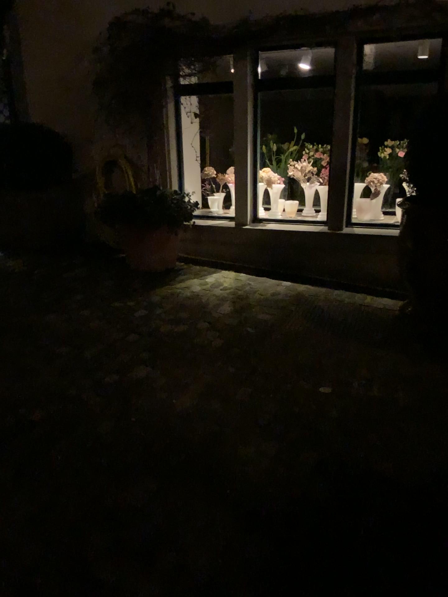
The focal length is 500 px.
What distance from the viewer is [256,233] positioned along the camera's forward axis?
4297 millimetres

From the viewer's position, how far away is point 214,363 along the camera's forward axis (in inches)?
107

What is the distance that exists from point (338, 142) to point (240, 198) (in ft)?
3.10

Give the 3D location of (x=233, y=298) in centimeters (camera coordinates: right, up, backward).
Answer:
(8, -5, -366)

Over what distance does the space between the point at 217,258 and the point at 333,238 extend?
3.42 feet

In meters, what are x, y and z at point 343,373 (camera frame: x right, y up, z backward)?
(0.65, -0.44, -2.67)

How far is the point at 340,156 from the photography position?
12.7 ft

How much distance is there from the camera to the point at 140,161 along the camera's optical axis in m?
4.53

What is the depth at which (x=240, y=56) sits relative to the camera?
12.8 ft

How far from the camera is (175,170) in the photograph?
4484 millimetres

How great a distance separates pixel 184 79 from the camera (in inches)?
153

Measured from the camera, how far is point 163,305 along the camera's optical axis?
11.4ft

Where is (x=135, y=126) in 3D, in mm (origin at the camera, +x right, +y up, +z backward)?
(-755, 1430, -4270)

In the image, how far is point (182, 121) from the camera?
13.0 feet
